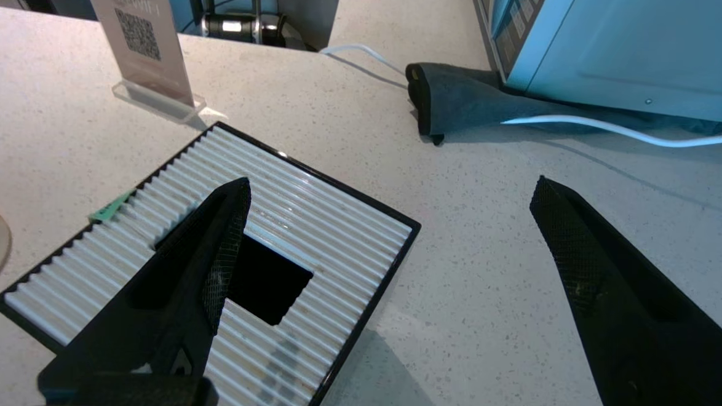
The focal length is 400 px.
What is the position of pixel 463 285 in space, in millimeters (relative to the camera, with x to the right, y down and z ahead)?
(91, 74, 351)

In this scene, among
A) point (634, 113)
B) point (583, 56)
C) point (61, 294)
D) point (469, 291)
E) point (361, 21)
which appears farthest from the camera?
point (361, 21)

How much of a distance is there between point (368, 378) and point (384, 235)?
152mm

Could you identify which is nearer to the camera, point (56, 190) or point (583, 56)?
point (56, 190)

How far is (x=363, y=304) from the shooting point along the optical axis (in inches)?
6.83

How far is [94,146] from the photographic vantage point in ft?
1.315

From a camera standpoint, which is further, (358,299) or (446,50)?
(446,50)

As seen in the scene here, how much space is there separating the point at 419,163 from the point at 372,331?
0.637ft

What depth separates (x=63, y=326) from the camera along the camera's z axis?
153mm

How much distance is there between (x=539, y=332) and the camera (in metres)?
0.331

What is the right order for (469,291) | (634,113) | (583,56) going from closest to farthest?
(469,291) → (583,56) → (634,113)

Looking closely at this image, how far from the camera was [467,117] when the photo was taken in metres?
0.449

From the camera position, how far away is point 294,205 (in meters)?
0.201

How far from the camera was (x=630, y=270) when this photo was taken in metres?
0.086

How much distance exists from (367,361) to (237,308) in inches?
6.55

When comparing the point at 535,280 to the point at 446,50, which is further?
the point at 446,50

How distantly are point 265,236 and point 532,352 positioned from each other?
25.0 centimetres

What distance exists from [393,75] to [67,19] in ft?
1.420

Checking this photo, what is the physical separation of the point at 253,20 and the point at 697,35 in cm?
105.3

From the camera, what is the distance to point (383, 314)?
32.8 centimetres

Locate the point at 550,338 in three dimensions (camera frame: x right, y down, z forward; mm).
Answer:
(159, 113, 329)

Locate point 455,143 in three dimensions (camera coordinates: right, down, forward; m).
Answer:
(0.109, -0.069, 0.459)

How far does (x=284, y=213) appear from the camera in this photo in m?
0.198
